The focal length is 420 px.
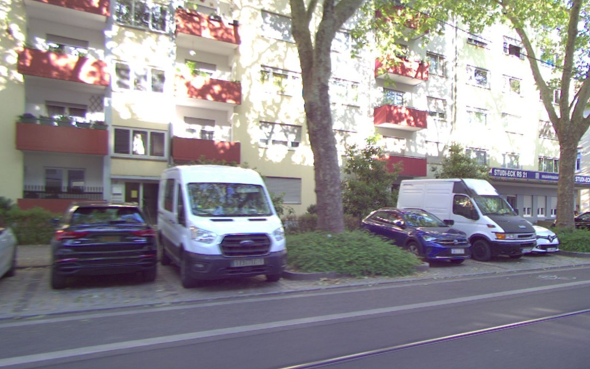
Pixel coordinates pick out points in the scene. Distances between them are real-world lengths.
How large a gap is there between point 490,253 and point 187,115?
15533mm

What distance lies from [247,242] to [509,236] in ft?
27.2

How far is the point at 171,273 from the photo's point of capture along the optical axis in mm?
9184

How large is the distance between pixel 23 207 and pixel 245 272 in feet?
34.8

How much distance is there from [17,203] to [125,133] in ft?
18.2

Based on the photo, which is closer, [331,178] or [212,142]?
[331,178]

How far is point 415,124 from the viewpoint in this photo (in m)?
25.0

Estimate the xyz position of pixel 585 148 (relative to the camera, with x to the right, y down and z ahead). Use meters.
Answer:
(32.09, -3.90, 43.44)

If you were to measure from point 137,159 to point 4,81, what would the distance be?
17.7 ft

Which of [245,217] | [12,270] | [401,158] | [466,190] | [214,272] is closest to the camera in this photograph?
[214,272]

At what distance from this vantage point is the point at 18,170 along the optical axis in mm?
17579

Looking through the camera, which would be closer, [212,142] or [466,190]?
[466,190]

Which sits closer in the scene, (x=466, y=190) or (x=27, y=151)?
(x=466, y=190)

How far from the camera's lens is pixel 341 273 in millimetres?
9140

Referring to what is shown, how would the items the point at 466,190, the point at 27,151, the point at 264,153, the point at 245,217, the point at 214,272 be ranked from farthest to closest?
the point at 264,153 → the point at 27,151 → the point at 466,190 → the point at 245,217 → the point at 214,272

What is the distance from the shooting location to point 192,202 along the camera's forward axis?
967 centimetres

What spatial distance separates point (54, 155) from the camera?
62.9 ft

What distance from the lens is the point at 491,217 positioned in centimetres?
1209

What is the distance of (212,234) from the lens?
7.64m

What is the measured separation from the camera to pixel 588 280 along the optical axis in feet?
26.7

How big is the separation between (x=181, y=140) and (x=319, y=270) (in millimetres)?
12444

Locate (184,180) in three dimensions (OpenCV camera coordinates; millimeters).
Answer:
(-2276, -79, 8932)

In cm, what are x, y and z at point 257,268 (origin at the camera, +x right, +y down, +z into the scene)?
(-68, 149, 773)
